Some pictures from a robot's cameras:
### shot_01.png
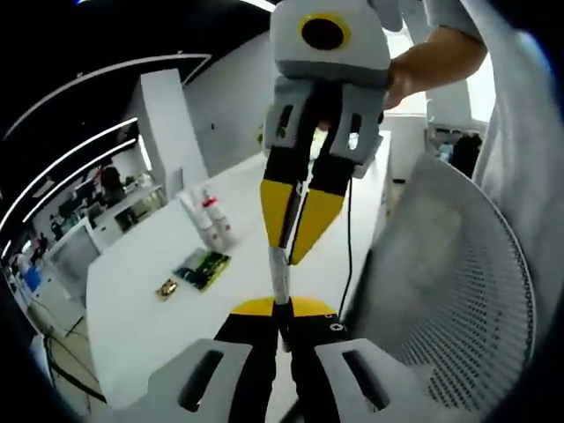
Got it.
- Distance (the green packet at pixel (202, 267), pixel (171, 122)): 2883 millimetres
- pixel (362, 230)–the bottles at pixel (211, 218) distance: 367 millimetres
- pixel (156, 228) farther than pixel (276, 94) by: 619 millimetres
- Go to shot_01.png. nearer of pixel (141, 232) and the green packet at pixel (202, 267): the green packet at pixel (202, 267)
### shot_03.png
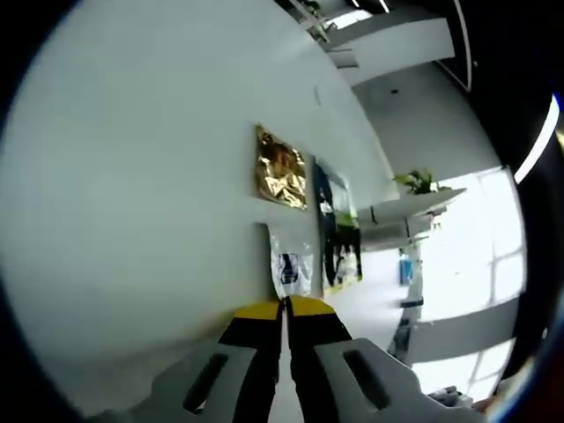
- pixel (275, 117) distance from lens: 166 millimetres
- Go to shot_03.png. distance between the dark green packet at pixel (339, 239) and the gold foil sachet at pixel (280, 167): 109 millimetres
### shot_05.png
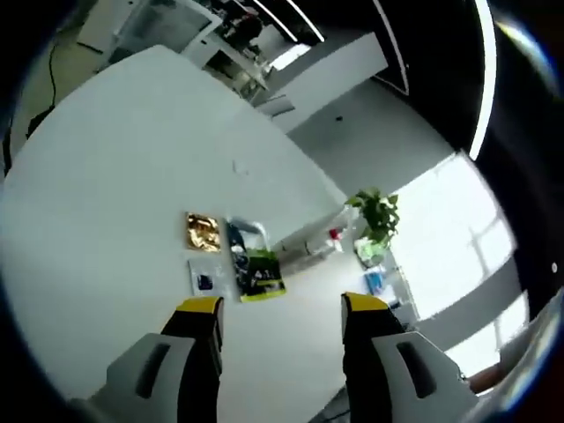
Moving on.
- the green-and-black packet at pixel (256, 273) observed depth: 308 millimetres
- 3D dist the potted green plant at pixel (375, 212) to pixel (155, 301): 1116 millimetres
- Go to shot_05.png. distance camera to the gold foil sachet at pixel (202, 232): 266 millimetres
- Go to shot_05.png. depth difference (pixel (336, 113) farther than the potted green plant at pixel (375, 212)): 2112 millimetres
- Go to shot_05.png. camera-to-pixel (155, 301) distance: 157 millimetres
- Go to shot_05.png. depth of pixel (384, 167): 2457 millimetres
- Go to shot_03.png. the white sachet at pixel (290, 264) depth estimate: 129 millimetres
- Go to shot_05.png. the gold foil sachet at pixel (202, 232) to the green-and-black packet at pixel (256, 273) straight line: 115 millimetres
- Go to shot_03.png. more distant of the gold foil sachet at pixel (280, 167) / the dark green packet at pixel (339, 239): the dark green packet
